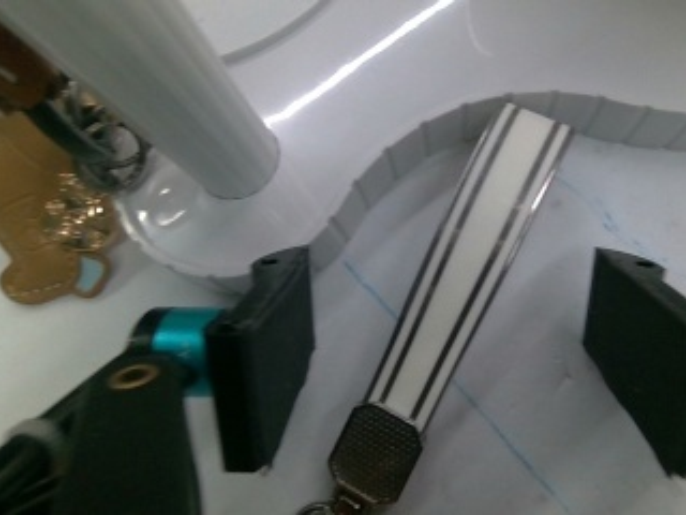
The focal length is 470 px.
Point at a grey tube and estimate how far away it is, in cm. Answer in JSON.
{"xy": [153, 86], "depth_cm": 6.9}
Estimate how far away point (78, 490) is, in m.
0.04
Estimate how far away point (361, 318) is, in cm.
11.0
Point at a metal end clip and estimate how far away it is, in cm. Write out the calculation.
Pixel: (376, 451)
Edge pixels: (331, 454), (399, 491)
Span in the image = √((399 − 331)² + (491 − 454)²) = 77 px
True span ≈ 1.5 cm
Depth = focal length × true span ÷ span in the image = 470 × 1.5 ÷ 77 = 9.2 cm
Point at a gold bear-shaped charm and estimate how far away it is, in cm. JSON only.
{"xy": [33, 215], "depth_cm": 10.8}
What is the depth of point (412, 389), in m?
0.09
